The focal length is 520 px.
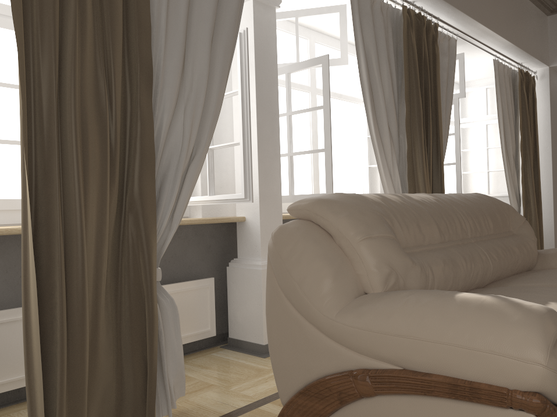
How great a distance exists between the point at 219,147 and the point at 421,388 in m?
1.79

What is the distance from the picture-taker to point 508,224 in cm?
291

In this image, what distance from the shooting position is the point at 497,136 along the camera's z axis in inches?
239

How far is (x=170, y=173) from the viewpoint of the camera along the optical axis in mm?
2144

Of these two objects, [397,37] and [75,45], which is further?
[397,37]

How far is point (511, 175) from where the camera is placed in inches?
207

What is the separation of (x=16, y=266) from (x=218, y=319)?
1.29m

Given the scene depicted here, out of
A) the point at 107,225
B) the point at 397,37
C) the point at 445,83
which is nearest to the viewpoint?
the point at 107,225

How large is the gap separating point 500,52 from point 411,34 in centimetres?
179

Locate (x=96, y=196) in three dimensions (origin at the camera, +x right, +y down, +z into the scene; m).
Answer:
(-0.64, -0.04, 1.82)

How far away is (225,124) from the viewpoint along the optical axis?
3336 mm

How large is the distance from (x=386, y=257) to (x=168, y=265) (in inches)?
61.2

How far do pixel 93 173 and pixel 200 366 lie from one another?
1416mm

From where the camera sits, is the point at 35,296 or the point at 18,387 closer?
the point at 35,296

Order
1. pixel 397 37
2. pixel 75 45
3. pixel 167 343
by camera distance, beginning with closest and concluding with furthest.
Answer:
pixel 75 45, pixel 167 343, pixel 397 37

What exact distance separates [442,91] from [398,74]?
646mm

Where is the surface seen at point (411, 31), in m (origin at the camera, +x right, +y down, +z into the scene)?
(0.92, -1.22, 3.55)

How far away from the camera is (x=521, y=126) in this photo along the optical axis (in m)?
5.30

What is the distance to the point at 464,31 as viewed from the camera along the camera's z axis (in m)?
4.41

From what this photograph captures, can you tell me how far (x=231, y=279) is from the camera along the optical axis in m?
3.13

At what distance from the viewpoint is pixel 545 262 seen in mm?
2918

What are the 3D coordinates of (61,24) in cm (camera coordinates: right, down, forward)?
(-74, -63, 175)

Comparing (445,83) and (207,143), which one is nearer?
(207,143)
